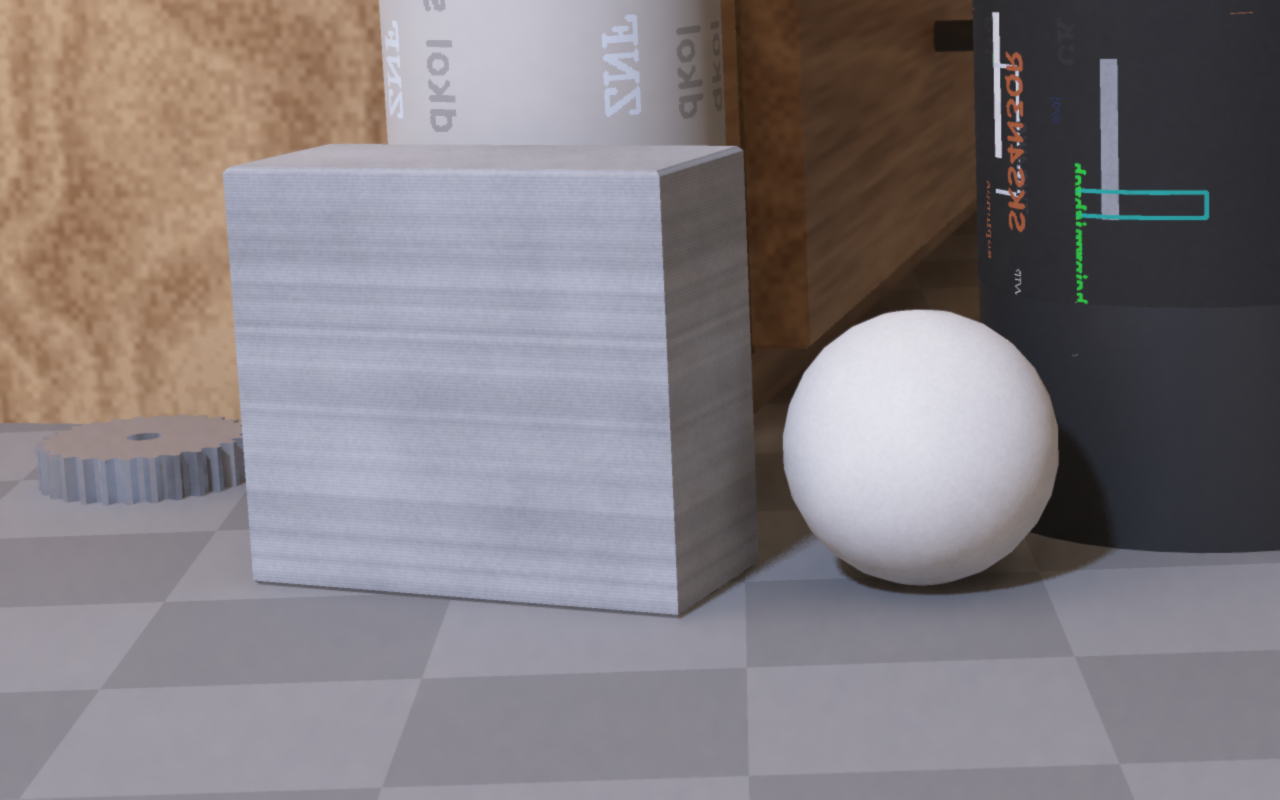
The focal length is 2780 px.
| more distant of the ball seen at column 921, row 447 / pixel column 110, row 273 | pixel column 110, row 273 |
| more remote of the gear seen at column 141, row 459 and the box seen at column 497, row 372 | gear |
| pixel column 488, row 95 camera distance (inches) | 18.4 |
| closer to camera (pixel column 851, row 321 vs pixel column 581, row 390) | pixel column 581, row 390 |
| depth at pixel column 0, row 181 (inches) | 23.0 |
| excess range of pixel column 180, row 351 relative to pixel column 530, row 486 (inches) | 6.0 |
